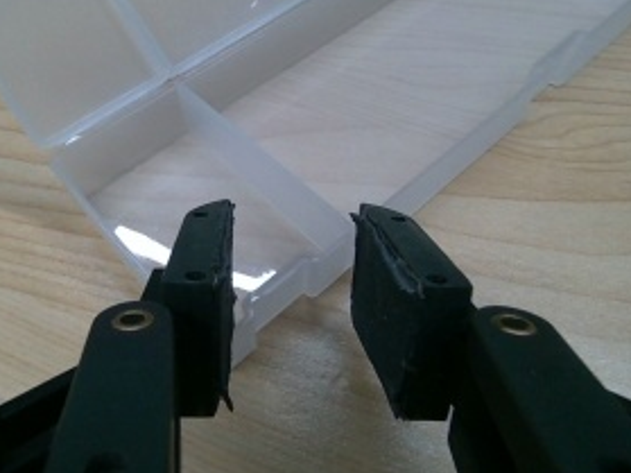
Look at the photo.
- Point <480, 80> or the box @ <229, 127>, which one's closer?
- The box @ <229, 127>
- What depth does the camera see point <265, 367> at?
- Around 11.5 centimeters
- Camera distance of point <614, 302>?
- Around 12.7 centimeters
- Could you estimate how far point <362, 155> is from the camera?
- Around 14.9 centimeters
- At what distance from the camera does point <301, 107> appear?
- Around 15.8 centimeters
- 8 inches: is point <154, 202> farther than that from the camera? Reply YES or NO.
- NO
